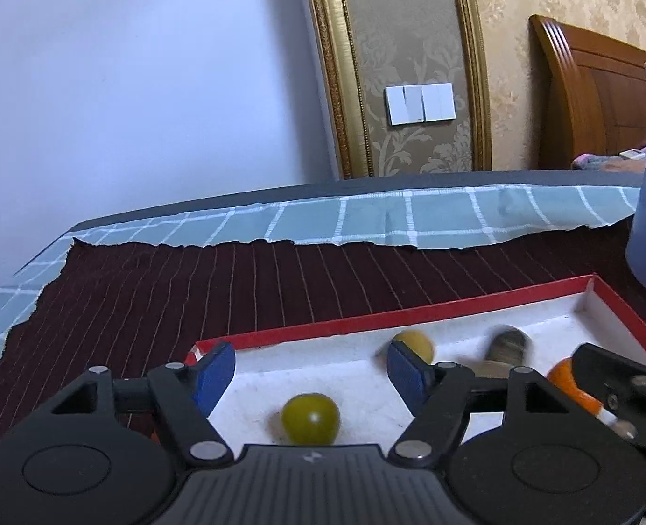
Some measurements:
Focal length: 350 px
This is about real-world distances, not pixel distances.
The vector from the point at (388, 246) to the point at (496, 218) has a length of 15.2 centimeters.
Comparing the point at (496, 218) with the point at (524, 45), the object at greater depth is the point at (524, 45).
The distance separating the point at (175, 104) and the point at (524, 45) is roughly 94.8 centimeters.
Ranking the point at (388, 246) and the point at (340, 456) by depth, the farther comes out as the point at (388, 246).
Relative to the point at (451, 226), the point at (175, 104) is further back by 34.3 centimeters.
